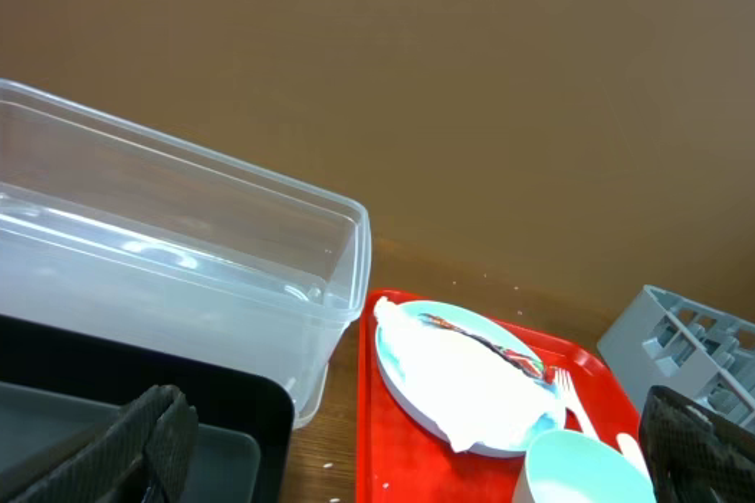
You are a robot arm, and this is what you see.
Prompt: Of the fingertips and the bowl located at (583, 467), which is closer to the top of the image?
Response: The fingertips

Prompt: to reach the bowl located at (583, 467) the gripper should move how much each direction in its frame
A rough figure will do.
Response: Right by 124 millimetres; down by 232 millimetres; forward by 169 millimetres

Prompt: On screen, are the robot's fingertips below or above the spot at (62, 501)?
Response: Above

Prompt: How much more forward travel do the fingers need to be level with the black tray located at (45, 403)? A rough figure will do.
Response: Roughly 124 millimetres

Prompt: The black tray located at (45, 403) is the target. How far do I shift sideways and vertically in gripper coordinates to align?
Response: Left by 210 millimetres; down by 122 millimetres

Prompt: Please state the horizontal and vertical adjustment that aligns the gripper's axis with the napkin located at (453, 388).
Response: Right by 28 millimetres; down by 194 millimetres

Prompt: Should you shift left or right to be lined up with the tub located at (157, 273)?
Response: Left

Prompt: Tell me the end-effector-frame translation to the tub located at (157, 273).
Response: Left by 138 millimetres; down by 50 millimetres; forward by 144 millimetres

